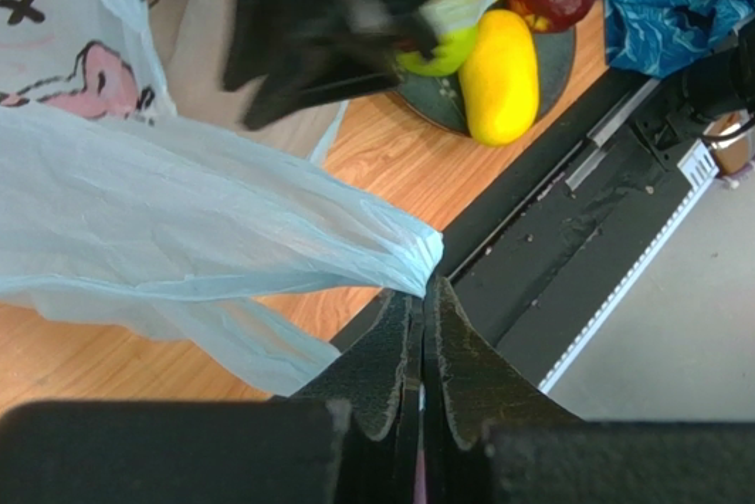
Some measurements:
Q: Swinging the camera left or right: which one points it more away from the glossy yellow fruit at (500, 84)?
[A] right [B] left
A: B
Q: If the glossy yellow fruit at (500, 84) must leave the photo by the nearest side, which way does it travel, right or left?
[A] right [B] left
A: A
